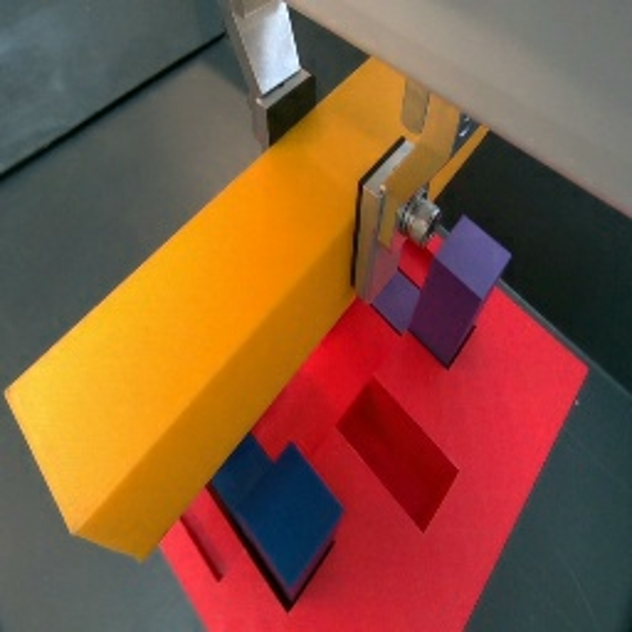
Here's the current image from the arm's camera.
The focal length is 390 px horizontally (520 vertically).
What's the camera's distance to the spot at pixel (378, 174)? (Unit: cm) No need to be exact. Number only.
11
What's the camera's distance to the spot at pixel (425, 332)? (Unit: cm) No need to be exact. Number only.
23
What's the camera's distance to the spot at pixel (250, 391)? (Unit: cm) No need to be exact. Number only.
11
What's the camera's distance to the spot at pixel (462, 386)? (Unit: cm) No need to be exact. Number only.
23
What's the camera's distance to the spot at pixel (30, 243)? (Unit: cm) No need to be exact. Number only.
33
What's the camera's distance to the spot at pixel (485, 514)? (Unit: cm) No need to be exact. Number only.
20
